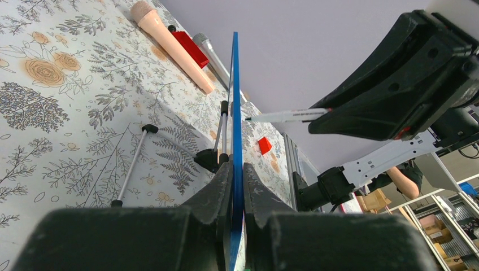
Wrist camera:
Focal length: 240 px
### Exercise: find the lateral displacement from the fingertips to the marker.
My estimate is 2.5 inches to the right.

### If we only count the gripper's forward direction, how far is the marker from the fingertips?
About 3.2 inches, forward only.

